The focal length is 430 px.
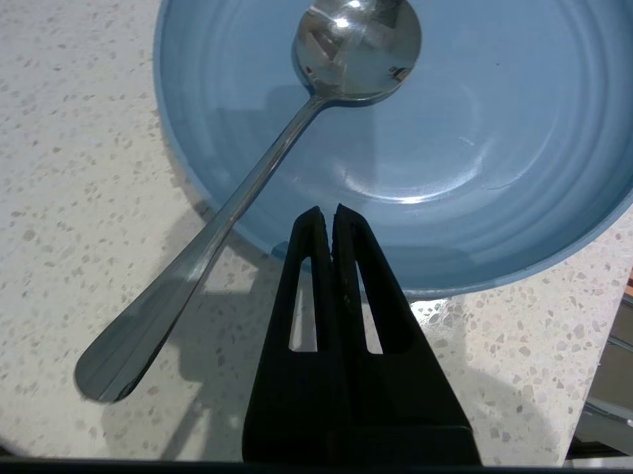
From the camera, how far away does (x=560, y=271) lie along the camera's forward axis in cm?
17.3

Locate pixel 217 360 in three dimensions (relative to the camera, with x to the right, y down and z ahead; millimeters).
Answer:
(-39, 49, 165)

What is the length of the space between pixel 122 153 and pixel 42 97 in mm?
49

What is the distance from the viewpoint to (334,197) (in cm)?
17.4

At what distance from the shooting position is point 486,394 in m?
0.17

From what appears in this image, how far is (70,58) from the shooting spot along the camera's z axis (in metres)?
0.20

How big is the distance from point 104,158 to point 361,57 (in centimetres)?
11.7

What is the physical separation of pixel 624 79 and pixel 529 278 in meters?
0.09

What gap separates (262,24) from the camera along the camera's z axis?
0.613 ft

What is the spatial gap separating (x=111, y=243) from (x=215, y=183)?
5.4 centimetres

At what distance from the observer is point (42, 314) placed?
0.536ft

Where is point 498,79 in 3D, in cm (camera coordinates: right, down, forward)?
(7.5, -6.5, 18.3)

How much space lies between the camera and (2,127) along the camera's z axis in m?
0.18

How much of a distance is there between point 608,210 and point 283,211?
115 millimetres

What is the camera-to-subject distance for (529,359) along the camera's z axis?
167 mm

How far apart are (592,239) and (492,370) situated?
0.194 feet

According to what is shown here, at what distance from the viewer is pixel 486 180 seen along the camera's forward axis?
17.5cm

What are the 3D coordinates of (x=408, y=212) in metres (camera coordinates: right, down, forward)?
(0.036, -0.010, 0.174)
